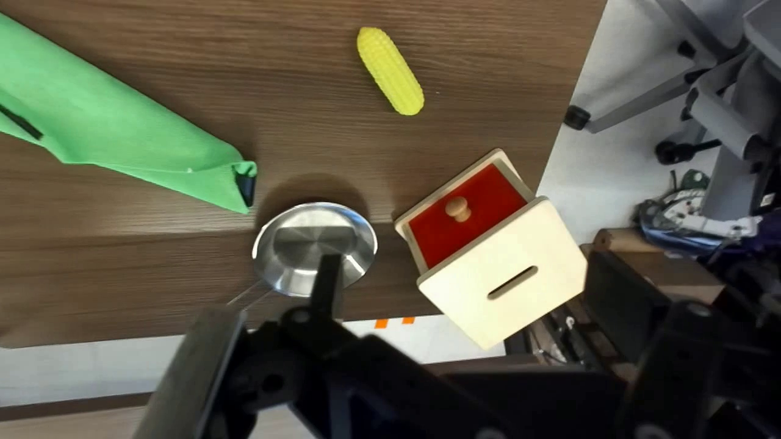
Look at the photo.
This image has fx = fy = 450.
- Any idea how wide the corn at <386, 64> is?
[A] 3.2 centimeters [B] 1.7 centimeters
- [A] 3.2 centimeters
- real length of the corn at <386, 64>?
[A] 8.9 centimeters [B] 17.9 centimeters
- [A] 8.9 centimeters
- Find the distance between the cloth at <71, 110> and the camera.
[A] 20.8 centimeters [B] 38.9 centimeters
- [B] 38.9 centimeters
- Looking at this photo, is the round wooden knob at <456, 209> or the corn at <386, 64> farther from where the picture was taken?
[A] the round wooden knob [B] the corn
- [A] the round wooden knob
